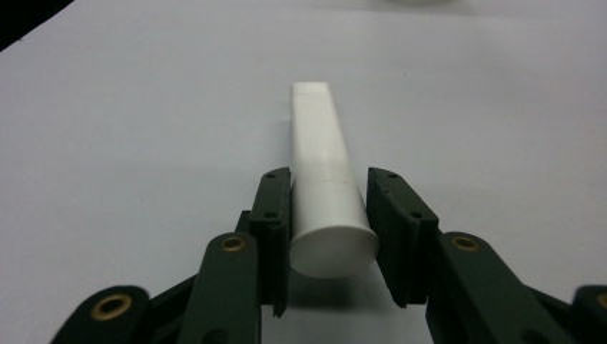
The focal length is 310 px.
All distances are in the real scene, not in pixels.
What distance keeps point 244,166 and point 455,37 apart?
0.190m

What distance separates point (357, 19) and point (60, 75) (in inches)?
8.16

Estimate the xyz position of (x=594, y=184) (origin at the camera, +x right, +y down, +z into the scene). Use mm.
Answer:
(131, 5, 138)

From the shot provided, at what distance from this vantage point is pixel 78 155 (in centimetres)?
14.3

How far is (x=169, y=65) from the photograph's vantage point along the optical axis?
19.5cm

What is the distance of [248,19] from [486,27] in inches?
7.26

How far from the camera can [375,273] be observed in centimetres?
10.8

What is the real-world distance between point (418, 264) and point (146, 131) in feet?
0.463

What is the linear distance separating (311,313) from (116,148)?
0.117 metres

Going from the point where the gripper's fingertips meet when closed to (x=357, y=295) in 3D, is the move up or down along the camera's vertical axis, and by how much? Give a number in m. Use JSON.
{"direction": "down", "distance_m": 0.034}

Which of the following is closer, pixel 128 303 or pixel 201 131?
pixel 128 303

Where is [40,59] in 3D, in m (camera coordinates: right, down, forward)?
(-0.167, -0.072, 0.197)

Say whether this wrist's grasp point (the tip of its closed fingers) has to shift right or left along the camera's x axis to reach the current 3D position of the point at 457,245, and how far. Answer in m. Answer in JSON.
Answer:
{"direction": "right", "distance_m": 0.022}

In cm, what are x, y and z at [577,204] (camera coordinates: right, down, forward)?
(11.6, 1.3, 13.0)

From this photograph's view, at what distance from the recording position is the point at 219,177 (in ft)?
0.447

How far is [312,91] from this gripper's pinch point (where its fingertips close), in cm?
5.2

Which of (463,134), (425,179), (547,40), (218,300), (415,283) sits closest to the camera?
(218,300)

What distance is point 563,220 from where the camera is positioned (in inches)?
4.92

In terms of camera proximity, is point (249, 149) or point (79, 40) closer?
point (249, 149)

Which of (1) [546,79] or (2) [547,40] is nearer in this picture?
(1) [546,79]

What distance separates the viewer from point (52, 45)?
0.209 meters

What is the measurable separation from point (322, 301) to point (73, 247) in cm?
9.2

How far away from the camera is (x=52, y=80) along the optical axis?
0.181m

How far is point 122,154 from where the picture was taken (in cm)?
14.4

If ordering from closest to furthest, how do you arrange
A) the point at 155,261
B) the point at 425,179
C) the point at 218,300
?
the point at 218,300, the point at 155,261, the point at 425,179

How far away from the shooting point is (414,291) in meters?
0.069

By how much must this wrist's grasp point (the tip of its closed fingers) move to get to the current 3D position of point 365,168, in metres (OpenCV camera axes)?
(0.019, -0.009, 0.027)
